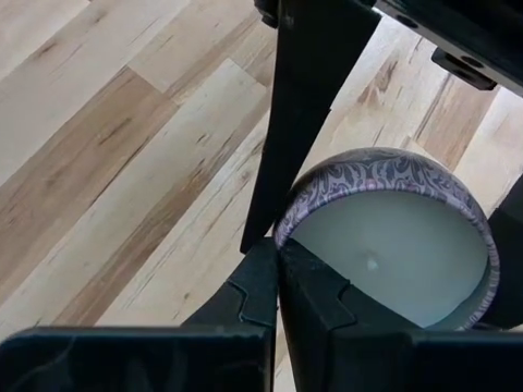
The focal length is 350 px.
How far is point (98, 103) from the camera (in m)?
0.214
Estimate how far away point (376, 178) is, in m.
0.096
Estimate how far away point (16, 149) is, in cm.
20.0
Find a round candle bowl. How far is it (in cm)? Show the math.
Pixel: (385, 216)
Opposite edges: (305, 175), (497, 283)
Apparent size = sqrt((497 - 305)^2 + (283 - 175)^2) = 220 px
Actual size: about 6.4 cm
Depth = focal length * actual size / apparent size = 350 * 6.4 / 220 = 10.2 cm
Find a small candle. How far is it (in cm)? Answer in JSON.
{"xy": [391, 239], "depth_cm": 10.6}
